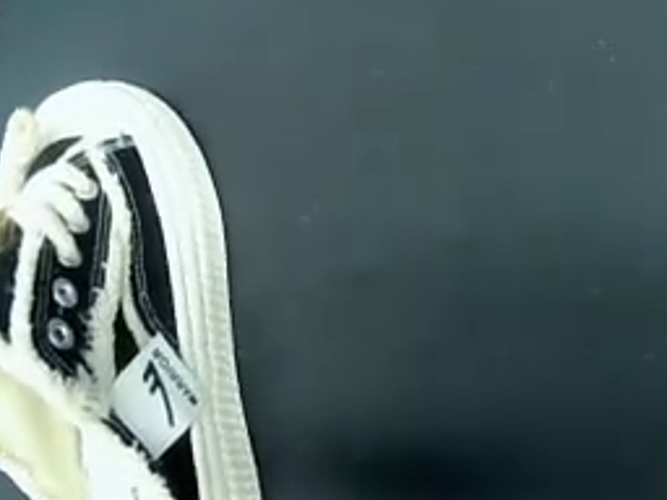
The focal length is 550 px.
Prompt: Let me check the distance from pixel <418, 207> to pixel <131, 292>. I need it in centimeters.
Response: That's roughly 11.7 centimeters.

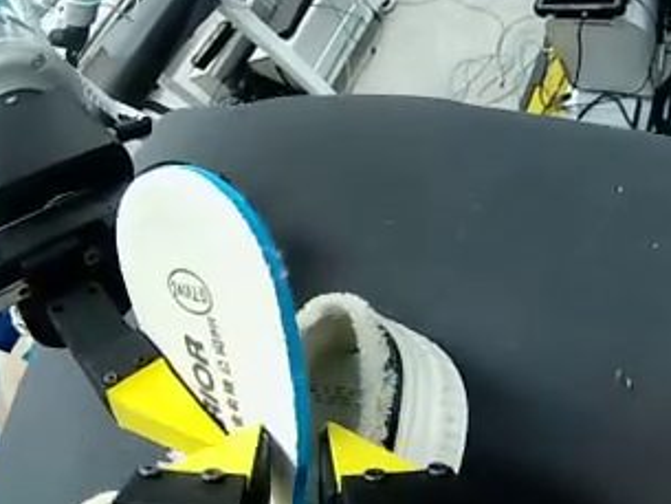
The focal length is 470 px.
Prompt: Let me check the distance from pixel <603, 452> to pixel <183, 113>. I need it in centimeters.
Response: That's roughly 51.2 centimeters.

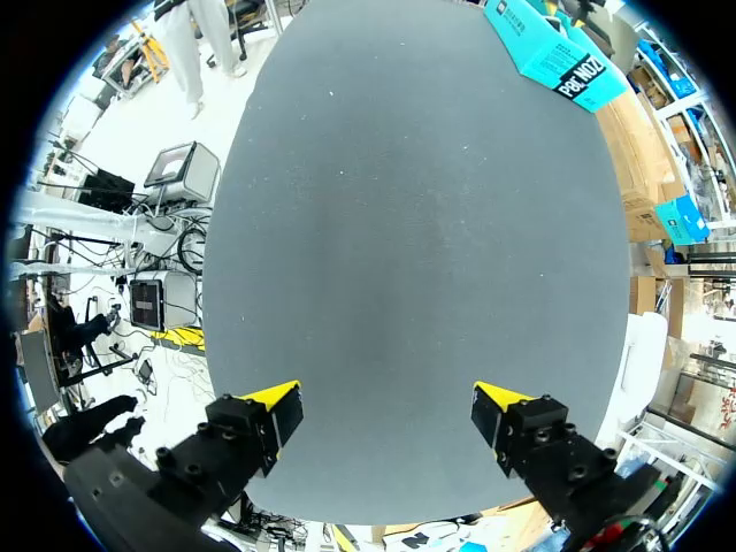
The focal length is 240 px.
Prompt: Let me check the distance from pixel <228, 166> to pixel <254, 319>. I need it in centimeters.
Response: That's roughly 19.9 centimeters.

